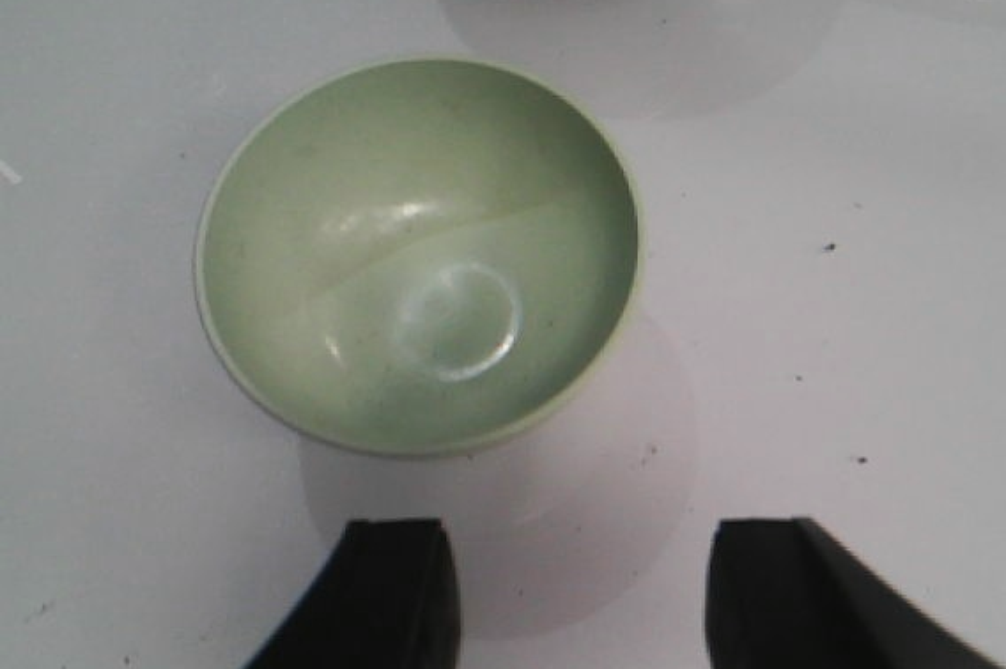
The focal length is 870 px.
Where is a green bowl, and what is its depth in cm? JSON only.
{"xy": [418, 246], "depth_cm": 33.2}
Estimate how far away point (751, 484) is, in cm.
29.3
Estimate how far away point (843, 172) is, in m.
0.341
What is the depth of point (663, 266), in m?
0.326
